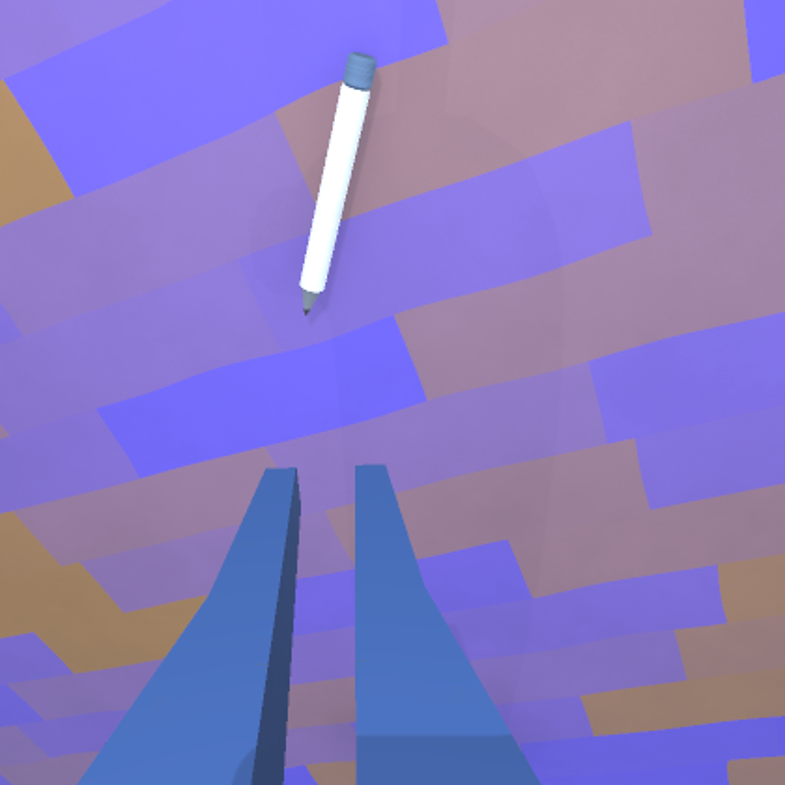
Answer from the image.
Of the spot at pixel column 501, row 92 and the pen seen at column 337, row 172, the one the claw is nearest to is the pen seen at column 337, row 172.
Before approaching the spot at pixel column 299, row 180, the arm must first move 12 millimeters left and 37 millimeters up.
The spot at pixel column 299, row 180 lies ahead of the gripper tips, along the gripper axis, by 116 millimeters.
